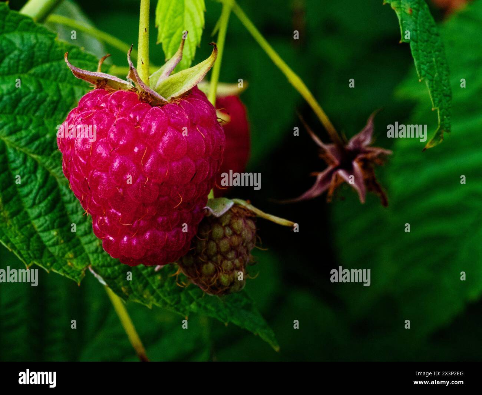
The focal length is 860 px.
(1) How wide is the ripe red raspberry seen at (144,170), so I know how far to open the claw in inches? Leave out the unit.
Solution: 0.8
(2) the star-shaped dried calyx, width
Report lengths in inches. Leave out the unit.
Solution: 0.6
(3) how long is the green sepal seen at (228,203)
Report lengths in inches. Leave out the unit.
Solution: 0.4
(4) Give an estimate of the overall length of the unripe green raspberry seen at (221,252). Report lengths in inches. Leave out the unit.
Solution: 0.4
